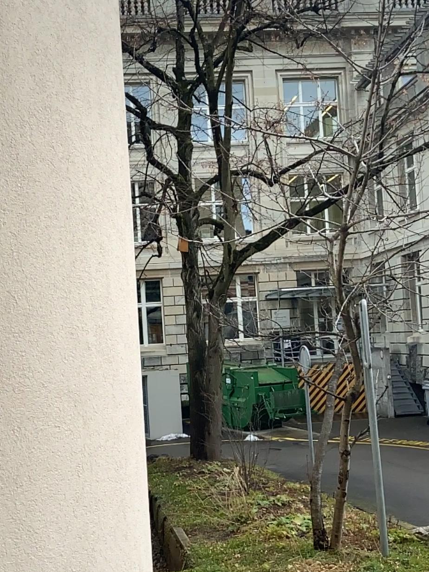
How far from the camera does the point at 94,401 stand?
3.77 m

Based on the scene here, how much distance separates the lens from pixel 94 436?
12.3 ft

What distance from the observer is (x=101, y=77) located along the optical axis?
13.3 ft

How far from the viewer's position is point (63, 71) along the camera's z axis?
381 cm

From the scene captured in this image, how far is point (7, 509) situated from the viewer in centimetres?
330

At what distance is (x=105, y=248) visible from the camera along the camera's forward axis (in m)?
3.93

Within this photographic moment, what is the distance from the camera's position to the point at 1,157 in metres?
3.45

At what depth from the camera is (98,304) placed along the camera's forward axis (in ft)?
12.6

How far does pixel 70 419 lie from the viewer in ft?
11.7
